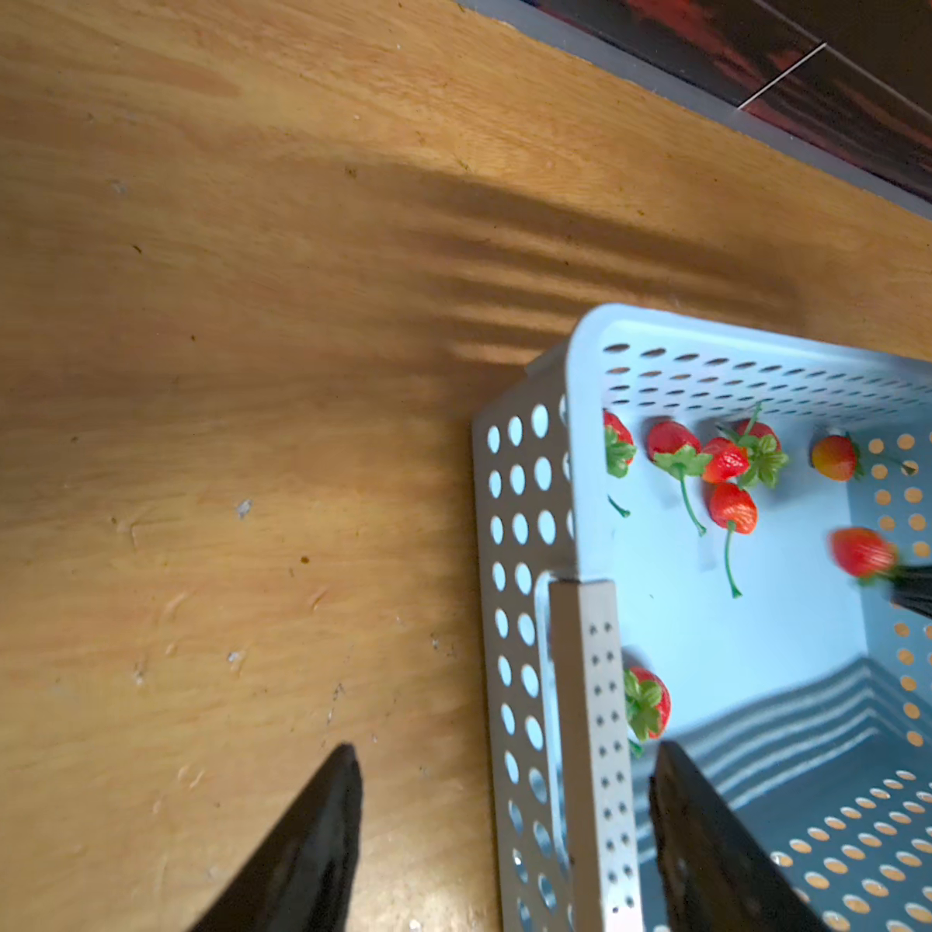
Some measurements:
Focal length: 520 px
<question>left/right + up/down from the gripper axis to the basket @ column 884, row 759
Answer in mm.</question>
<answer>Right: 233 millimeters, down: 192 millimeters.</answer>
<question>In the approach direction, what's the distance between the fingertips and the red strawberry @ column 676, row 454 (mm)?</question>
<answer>156 millimeters.</answer>
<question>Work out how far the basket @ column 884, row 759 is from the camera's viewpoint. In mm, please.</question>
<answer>304 millimeters.</answer>
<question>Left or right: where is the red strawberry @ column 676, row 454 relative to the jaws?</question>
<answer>Right.</answer>
